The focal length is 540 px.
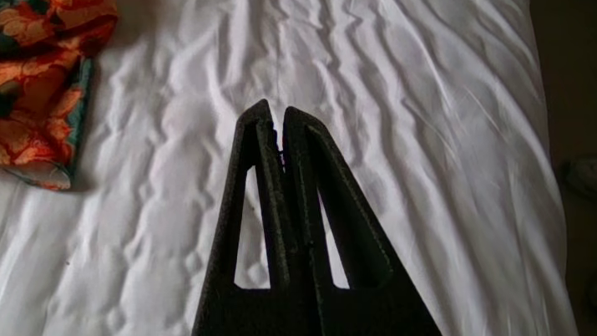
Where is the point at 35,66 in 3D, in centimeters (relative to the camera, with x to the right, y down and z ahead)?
(-30.2, -11.6, 57.7)

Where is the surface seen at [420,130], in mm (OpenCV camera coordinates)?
(133, -42, 612)

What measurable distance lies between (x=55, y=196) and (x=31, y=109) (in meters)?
0.108

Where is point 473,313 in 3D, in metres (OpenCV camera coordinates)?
(0.163, 0.137, 0.529)

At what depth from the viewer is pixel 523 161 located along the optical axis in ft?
2.046

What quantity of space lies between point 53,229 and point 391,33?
451mm

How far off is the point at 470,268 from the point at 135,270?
331 millimetres

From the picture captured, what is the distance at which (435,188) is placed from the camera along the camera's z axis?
0.585 metres

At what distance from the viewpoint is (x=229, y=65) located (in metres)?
0.630

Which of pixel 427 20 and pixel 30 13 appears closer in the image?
pixel 30 13

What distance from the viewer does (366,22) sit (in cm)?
67.1

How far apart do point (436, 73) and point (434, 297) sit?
0.263 metres

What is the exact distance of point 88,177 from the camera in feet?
1.819

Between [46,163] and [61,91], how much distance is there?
0.323 feet

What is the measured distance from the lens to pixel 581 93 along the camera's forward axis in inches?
67.38

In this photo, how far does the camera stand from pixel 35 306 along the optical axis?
0.493m

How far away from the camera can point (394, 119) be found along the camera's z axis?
2.013 ft

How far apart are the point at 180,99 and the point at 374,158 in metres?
0.228

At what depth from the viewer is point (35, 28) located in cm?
57.3

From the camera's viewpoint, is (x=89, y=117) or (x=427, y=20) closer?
(x=89, y=117)
